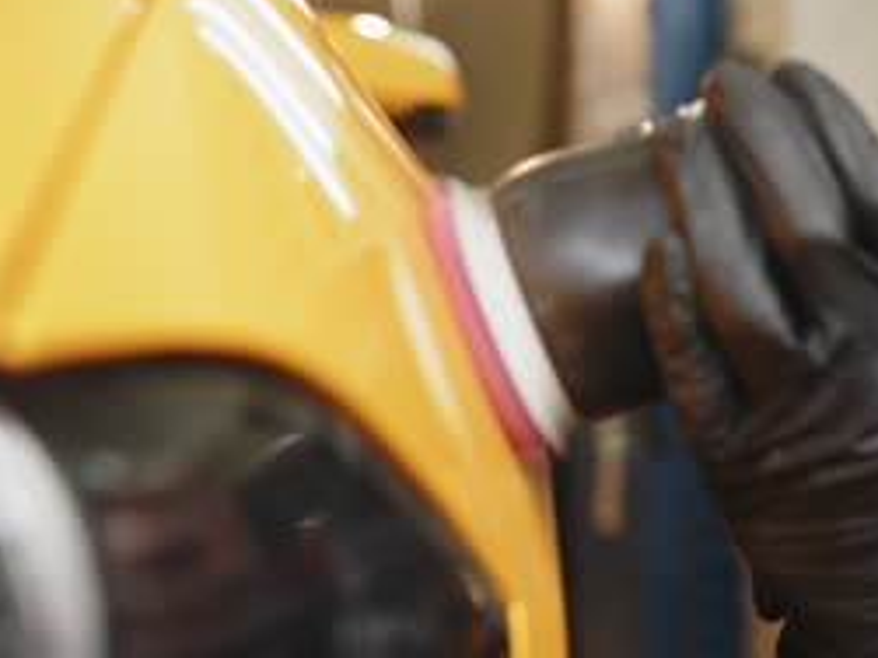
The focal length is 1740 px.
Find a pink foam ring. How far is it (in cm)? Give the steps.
Position in the image: (477, 327)
Opposite edges: (428, 190), (529, 456)
Apparent size = sqrt((529 - 428)^2 + (456 - 190)^2) = 285 px
True size ≈ 8.2 cm
Distance from the camera = focal length * true size / apparent size = 1740 * 8.2 / 285 = 50.1 cm
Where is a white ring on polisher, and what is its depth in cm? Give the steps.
Position in the image: (508, 313)
Opposite edges: (452, 180), (561, 446)
Apparent size = sqrt((561 - 452)^2 + (446 - 180)^2) = 287 px
True size ≈ 8.3 cm
Distance from the camera = focal length * true size / apparent size = 1740 * 8.3 / 287 = 50.3 cm
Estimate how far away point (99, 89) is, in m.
0.432
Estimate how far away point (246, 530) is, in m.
0.403
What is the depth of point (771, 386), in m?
0.523
